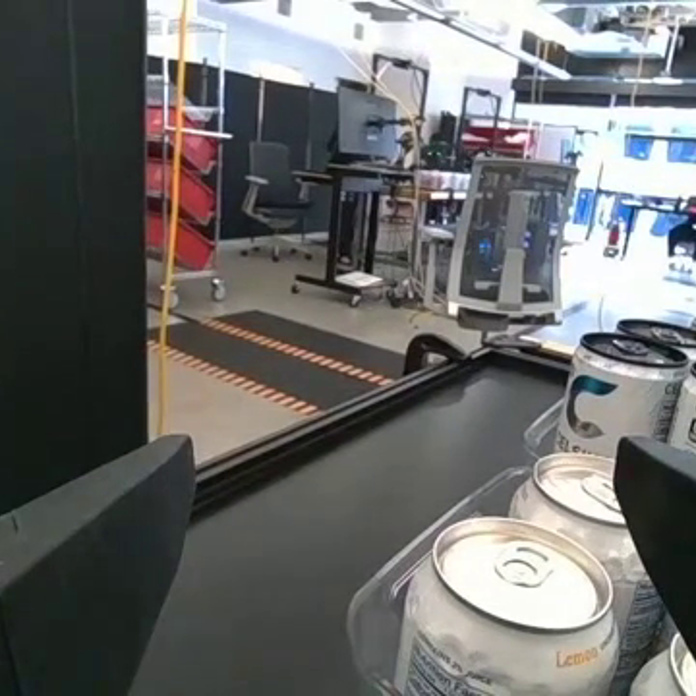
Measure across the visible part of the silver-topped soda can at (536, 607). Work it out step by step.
Physical span: about 5.8 cm
Edges: (406, 607), (609, 607)
Apparent span = 609 - 406 = 203 px
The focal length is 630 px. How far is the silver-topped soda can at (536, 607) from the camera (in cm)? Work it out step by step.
Distance from the camera = focal length * physical span / apparent span = 630 * 5.8 / 203 = 18.0 cm
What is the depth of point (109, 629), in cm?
7.7
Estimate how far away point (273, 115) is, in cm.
482.5
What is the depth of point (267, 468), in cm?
50.9
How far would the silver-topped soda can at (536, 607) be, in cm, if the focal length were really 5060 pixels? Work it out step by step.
Distance from the camera = focal length * physical span / apparent span = 5060 * 5.8 / 203 = 144.6 cm
